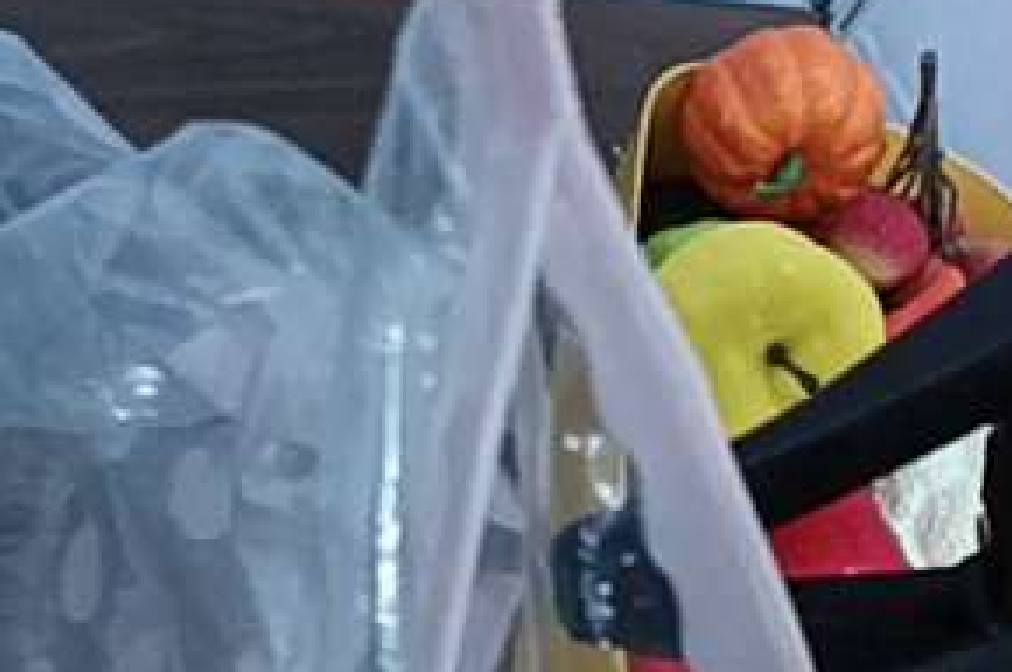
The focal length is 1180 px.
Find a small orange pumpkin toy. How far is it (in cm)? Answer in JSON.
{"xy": [782, 117], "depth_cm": 40.8}
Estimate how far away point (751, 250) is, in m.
0.311
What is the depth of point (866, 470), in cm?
12.6
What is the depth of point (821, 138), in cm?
41.1
